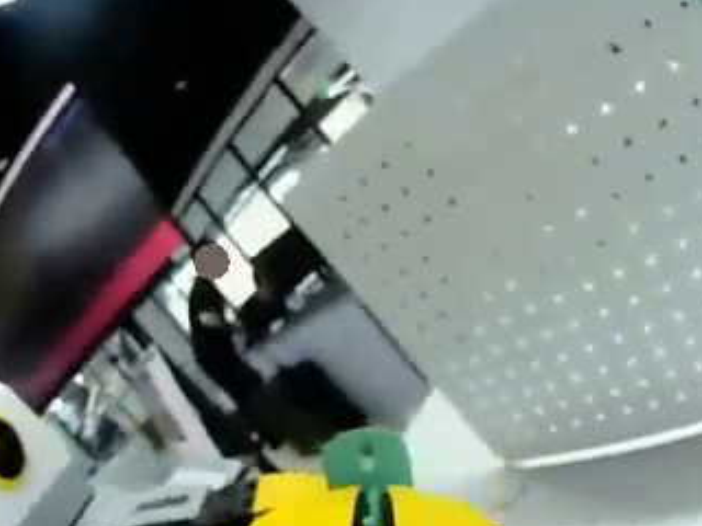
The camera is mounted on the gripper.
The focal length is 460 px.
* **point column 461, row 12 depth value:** 2.35 m.
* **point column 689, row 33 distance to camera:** 0.18 m.
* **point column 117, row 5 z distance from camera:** 2.06 m.
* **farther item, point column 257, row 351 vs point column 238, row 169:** Point column 238, row 169.
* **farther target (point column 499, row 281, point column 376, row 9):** Point column 376, row 9.
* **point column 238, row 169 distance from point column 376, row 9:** 2.59 m.
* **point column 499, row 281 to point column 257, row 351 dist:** 2.83 m.
